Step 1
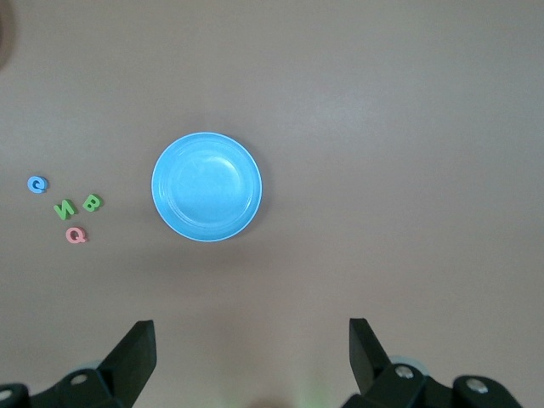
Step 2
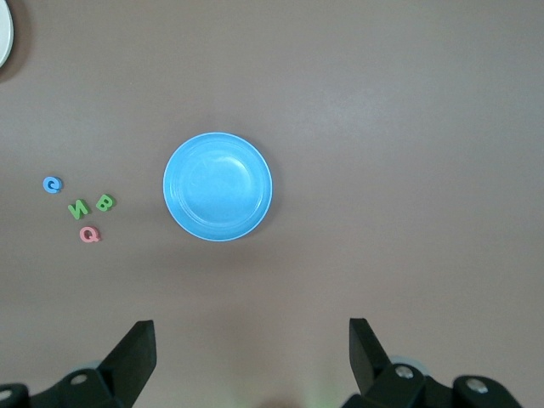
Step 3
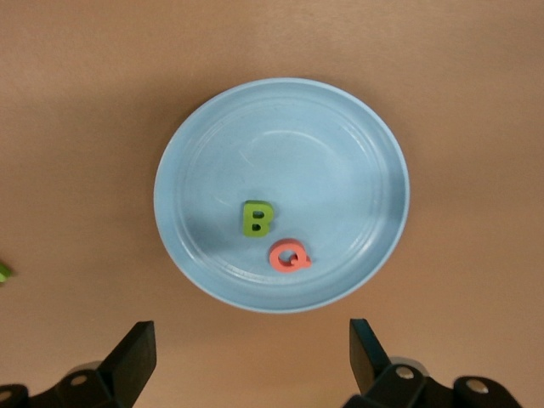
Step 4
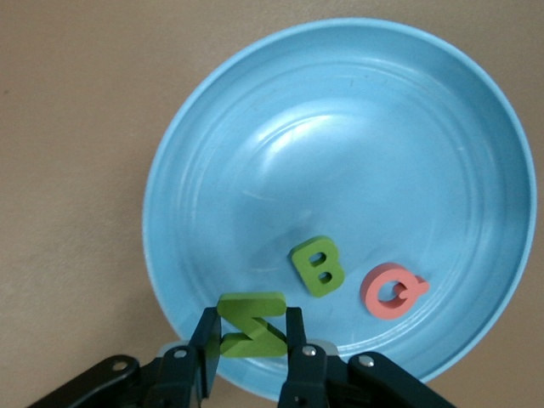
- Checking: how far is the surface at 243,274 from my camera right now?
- 0.183 m.
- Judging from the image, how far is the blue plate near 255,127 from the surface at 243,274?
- 0.080 m.
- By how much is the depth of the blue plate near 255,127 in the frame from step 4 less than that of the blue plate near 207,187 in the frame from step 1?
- 0.443 m.
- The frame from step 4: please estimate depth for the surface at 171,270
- 0.162 m.
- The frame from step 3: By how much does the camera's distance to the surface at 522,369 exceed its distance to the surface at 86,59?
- 0.131 m.
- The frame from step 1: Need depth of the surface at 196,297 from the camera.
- 0.651 m.
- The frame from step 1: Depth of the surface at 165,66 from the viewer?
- 0.585 m.
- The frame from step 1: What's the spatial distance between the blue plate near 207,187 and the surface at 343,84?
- 0.308 m.
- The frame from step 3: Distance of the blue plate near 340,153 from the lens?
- 0.260 m.
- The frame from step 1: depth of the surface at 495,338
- 0.656 m.
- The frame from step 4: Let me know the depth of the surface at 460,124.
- 0.169 m.
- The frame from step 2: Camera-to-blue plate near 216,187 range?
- 0.614 m.
